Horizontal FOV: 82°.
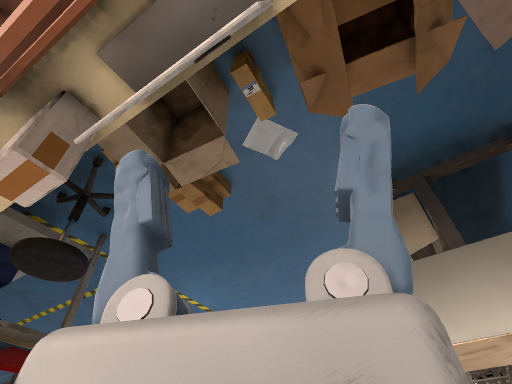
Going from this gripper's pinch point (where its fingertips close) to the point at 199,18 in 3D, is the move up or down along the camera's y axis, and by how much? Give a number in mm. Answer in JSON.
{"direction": "up", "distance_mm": 143}

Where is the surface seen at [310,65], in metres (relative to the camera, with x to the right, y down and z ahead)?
(0.155, -0.359, 0.842)

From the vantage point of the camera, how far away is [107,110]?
1.121 ft

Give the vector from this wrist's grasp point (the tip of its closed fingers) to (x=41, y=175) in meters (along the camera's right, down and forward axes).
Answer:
(-0.192, 0.002, 0.149)

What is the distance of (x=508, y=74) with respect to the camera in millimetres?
1360

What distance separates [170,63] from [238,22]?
0.508ft

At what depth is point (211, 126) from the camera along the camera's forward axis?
1227 mm

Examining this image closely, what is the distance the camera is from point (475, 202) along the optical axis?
1.985 m

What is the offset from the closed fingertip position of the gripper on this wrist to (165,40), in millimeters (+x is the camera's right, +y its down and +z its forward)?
(-84, -129, 164)

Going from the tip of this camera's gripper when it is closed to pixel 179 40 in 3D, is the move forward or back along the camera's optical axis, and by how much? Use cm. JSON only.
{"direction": "forward", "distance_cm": 16.5}

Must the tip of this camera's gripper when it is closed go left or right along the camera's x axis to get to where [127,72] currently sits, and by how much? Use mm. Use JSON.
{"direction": "left", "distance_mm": 130}

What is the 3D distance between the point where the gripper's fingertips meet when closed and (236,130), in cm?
145.0

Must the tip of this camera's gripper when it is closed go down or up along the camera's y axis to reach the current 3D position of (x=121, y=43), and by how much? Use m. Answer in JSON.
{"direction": "up", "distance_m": 0.126}

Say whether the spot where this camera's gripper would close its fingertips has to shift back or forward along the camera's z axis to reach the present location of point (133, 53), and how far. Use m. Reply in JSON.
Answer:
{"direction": "forward", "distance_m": 0.172}

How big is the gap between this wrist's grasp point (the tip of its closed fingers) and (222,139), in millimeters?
1040

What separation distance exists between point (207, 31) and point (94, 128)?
0.143 m

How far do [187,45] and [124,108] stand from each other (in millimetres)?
120

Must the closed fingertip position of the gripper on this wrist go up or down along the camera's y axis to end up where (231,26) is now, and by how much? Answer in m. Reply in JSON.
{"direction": "up", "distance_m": 0.079}

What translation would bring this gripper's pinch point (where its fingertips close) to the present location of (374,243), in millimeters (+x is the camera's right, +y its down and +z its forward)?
(32, 30, -51)

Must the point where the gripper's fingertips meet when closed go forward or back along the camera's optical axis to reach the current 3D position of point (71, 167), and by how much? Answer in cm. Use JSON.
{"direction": "forward", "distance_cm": 16.6}
